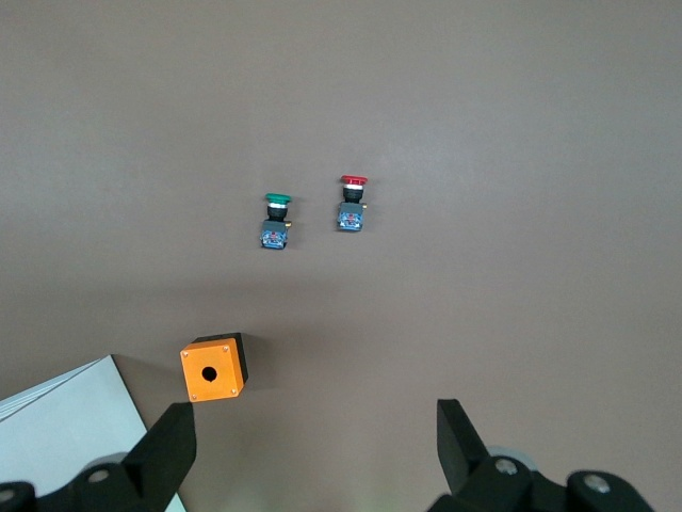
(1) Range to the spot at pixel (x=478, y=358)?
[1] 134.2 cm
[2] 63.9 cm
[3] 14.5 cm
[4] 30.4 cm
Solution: [2] 63.9 cm
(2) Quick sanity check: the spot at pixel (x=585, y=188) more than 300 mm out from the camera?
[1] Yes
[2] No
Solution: [1] Yes
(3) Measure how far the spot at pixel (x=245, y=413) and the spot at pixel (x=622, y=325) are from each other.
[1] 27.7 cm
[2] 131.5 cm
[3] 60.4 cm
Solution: [3] 60.4 cm
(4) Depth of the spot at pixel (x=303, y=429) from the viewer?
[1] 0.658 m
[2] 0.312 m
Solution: [1] 0.658 m
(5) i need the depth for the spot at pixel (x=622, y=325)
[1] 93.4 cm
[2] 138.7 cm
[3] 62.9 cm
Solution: [3] 62.9 cm
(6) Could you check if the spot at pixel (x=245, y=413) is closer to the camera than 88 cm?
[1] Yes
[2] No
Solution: [1] Yes
